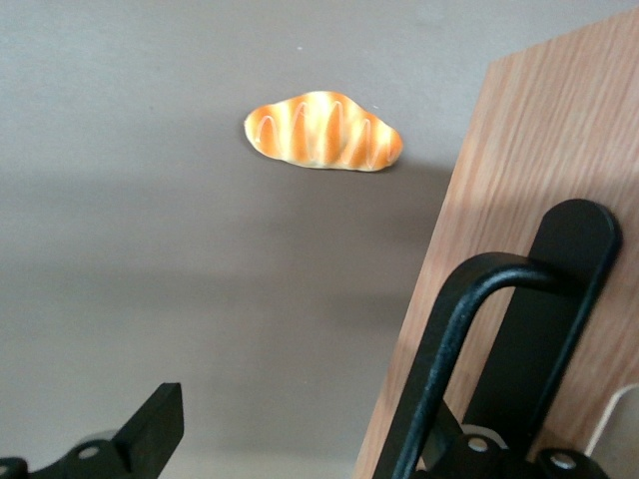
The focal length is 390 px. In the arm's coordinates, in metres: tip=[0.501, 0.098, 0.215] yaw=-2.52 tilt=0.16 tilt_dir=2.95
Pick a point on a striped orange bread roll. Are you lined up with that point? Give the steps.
Striped orange bread roll: at (316, 129)
Spot straight below the gripper: (283, 240)
Error right in the picture: about 0.029 m
Error up in the picture: about 0.099 m
Picture right, in the arm's axes = (cos(yaw), sin(yaw)) = (cos(-2.52), sin(-2.52)) = (-0.813, -0.582)
Picture up, in the arm's axes = (-sin(yaw), cos(yaw)) = (0.582, -0.813)
Move = error right * picture right + error up * picture up = 0.029 * (-0.813, -0.582) + 0.099 * (0.582, -0.813) = (0.034, -0.097) m
New position = tip + move = (0.501, 0.098) + (0.034, -0.097) = (0.535, 0.001) m
Length of the move = sqrt(0.034^2 + (-0.097)^2) = 0.103 m
Lined up (within 0.02 m)? 0.103 >= 0.02, so no
